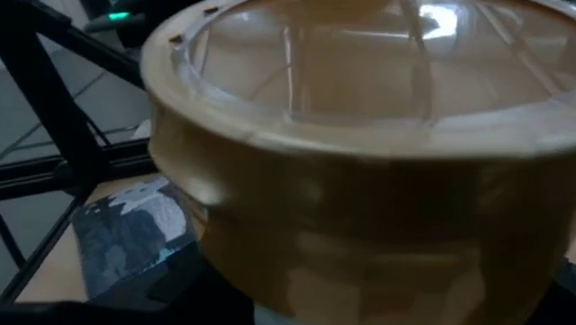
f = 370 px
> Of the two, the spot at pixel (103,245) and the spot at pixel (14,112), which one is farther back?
The spot at pixel (14,112).
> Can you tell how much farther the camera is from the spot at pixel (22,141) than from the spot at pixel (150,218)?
183.4 cm.
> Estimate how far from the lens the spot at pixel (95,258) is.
37.3 cm.
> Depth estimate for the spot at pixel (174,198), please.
43.5 cm.
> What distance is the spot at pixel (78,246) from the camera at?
39.7 cm.
